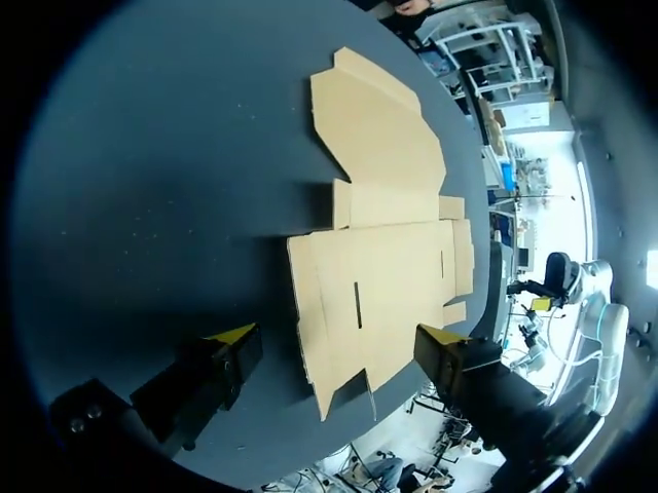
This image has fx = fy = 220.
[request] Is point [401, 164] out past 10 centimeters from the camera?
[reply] Yes.
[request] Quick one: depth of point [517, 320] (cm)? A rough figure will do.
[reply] Approximately 287 centimeters.
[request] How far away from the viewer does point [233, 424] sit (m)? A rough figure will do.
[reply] Approximately 0.11 meters.
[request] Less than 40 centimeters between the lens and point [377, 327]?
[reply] Yes.
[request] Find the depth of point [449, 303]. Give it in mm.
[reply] Approximately 342 millimeters.
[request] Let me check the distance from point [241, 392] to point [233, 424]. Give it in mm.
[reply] Approximately 33 millimeters.
